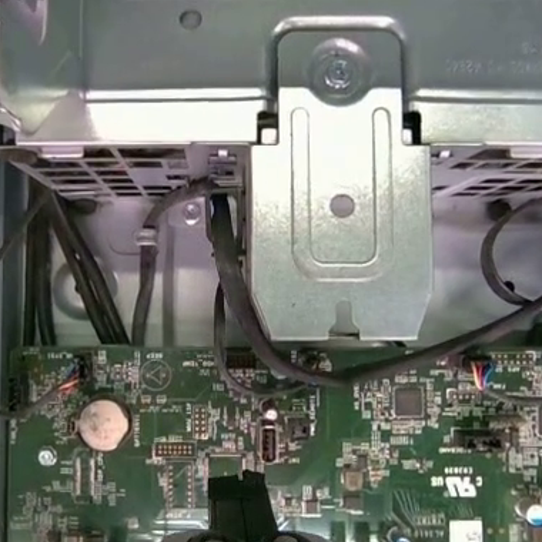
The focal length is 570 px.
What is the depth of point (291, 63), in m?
0.15
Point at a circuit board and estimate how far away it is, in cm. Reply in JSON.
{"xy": [410, 459], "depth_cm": 22.7}
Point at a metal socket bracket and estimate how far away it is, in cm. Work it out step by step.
Position in the image: (340, 194)
Edge pixels: (340, 19), (340, 310)
Size in the image = 310 - 19 = 291 px
Physical size ~ 7.9 cm
Depth = focal length * physical size / size in the image = 570 * 7.9 / 291 = 15.5 cm
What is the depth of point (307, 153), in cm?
15.2
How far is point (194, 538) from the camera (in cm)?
10.8
